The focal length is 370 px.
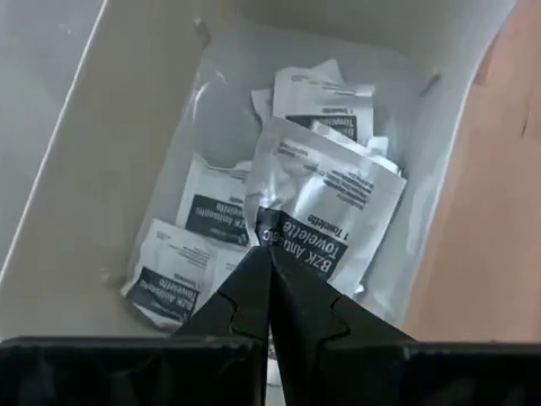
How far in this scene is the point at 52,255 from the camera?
0.151m

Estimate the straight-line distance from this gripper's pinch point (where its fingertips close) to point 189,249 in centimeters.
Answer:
8.9

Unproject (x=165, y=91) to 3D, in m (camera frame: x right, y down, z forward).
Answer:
(-0.061, -0.065, 0.208)

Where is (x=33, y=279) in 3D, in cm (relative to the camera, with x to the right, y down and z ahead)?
(-9.7, 3.1, 14.0)

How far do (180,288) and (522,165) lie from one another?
0.178m

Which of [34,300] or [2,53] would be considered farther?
[2,53]

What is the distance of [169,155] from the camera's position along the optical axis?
0.202 metres

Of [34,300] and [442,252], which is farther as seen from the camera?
[442,252]

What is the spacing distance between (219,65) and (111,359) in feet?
0.649

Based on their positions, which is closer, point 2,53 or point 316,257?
point 316,257

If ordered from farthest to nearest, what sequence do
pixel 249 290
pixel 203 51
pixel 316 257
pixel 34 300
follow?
pixel 203 51, pixel 316 257, pixel 34 300, pixel 249 290

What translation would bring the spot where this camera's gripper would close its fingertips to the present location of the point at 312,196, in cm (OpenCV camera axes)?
(1.9, -2.3, 6.7)

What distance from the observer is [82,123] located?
0.157 m

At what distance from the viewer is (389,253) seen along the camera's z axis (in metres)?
0.182

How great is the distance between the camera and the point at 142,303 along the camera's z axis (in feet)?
0.595

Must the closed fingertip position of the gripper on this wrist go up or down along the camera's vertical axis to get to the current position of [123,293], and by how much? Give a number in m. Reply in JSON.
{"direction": "down", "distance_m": 0.027}

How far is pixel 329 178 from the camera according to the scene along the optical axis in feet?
0.579

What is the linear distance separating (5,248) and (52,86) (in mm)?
577

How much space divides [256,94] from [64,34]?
1.387m

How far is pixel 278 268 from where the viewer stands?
88 millimetres

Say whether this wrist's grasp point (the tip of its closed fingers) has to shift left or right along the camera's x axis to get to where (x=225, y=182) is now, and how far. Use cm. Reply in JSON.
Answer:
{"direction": "left", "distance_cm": 2.4}

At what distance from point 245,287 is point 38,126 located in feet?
4.574

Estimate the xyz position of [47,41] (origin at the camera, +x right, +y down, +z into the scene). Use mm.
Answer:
(-801, -583, 1245)

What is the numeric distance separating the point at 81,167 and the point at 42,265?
0.047 metres

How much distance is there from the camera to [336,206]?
0.580 feet

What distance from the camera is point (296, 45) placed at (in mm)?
199

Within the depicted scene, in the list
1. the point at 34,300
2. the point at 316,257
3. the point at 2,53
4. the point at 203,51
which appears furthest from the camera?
the point at 2,53
